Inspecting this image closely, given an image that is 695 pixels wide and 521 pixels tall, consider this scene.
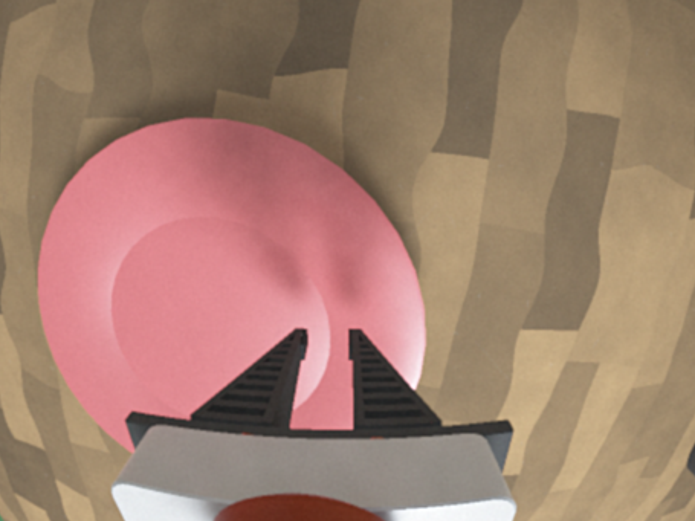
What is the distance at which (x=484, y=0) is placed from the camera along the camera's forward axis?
0.16 meters

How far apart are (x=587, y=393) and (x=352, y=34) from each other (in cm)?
26.4

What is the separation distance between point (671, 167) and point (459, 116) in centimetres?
15.0

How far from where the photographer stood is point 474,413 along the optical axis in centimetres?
22.6

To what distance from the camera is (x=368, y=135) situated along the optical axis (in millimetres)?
181

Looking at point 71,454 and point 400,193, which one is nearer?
point 400,193

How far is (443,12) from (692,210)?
0.682 ft

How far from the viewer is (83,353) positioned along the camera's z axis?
199 millimetres

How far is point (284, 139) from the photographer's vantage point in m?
0.17

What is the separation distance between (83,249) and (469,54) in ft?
0.74

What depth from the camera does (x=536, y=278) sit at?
0.20 metres

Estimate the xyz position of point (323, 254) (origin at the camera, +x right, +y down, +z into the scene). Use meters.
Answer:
(-0.012, -0.003, 0.188)

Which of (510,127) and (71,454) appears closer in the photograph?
(510,127)

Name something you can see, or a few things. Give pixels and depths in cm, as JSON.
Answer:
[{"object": "plate", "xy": [219, 274], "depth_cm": 19.5}]

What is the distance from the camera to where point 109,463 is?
0.24m

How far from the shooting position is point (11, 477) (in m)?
0.26

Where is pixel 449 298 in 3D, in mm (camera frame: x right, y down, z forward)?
(54, 21, 205)
